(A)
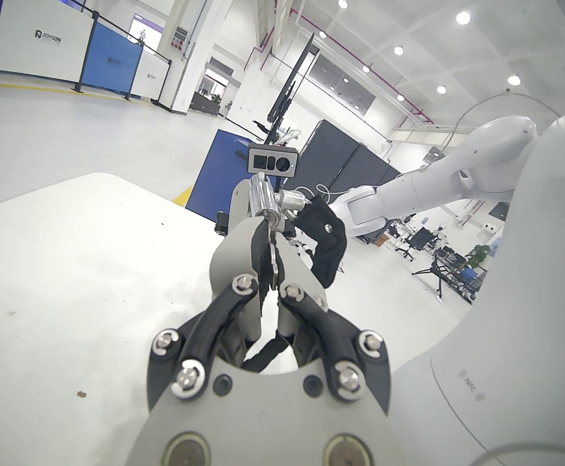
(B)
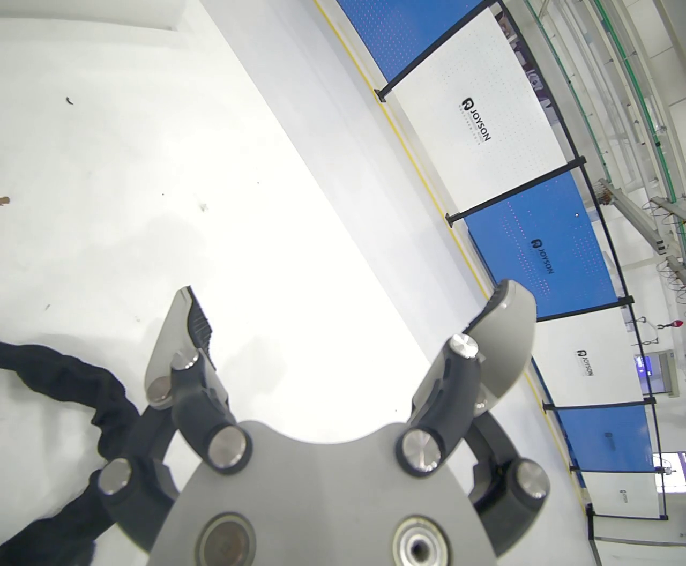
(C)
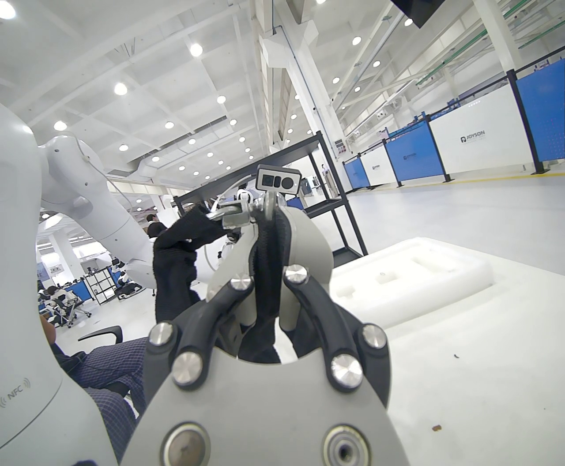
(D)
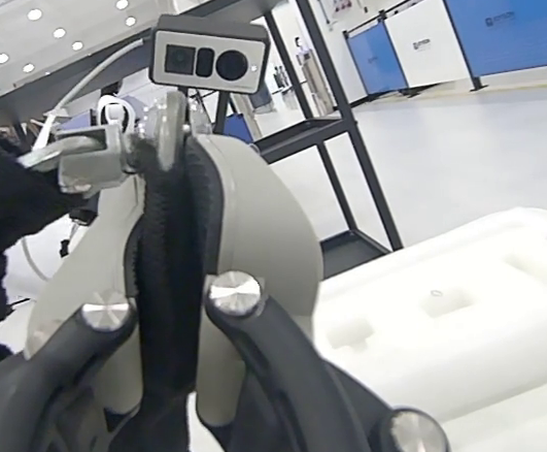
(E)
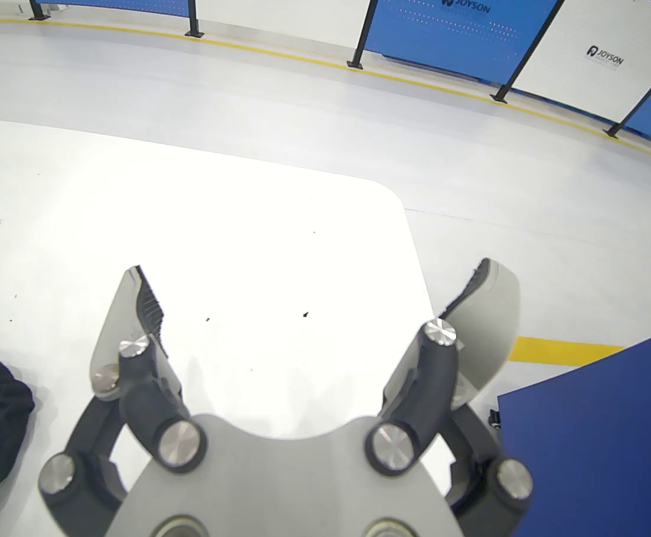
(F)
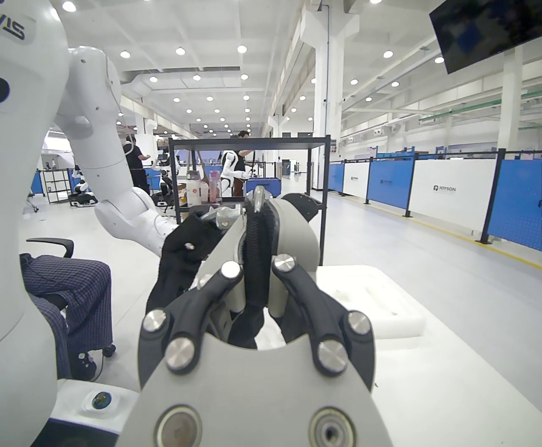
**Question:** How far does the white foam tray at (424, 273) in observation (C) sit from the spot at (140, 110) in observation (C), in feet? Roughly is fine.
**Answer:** 23 feet

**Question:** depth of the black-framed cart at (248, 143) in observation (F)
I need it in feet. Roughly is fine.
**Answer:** 3 feet

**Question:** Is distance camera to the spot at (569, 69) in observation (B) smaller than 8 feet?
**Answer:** no

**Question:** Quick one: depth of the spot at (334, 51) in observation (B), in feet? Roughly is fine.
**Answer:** 7 feet

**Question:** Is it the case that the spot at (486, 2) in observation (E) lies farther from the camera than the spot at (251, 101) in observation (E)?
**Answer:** yes

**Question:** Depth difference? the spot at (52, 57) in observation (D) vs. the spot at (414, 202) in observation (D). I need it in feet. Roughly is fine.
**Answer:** 14 feet

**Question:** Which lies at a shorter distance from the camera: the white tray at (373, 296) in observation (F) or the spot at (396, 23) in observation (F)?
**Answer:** the white tray at (373, 296) in observation (F)

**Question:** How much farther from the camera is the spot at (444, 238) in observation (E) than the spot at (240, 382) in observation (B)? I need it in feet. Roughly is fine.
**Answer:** 4 feet

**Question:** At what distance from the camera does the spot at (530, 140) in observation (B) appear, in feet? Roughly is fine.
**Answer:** 7 feet

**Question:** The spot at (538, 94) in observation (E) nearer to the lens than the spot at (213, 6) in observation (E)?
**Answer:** no

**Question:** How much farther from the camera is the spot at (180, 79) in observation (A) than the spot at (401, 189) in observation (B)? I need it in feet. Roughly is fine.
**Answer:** 9 feet

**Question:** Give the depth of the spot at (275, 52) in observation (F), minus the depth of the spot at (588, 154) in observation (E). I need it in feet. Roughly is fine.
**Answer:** 11 feet

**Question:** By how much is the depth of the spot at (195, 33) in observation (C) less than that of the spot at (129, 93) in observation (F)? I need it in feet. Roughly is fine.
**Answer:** 8 feet

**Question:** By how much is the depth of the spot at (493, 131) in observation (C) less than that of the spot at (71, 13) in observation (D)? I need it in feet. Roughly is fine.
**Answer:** 15 feet

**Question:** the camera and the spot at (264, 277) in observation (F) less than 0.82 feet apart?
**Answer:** yes

